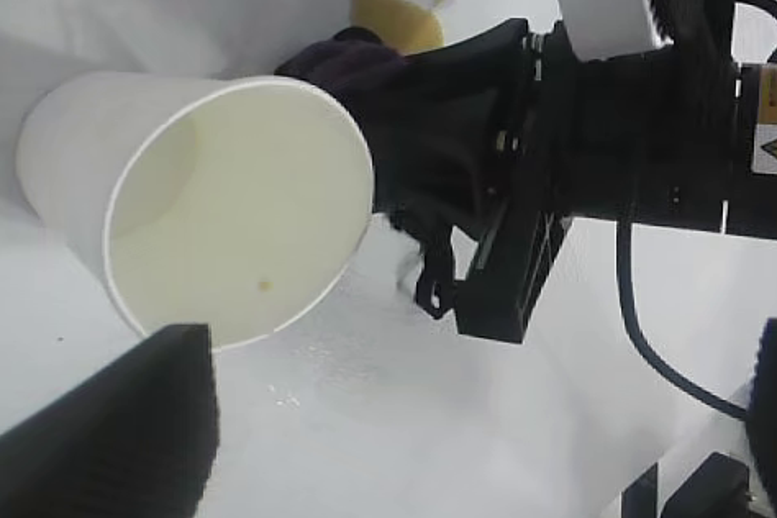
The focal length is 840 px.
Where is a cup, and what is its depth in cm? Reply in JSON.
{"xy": [212, 199], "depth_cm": 25.3}
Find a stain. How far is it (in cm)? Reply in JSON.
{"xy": [408, 27], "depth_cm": 33.0}
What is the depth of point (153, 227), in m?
0.253
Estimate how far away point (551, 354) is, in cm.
45.9
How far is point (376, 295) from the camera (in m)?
0.348
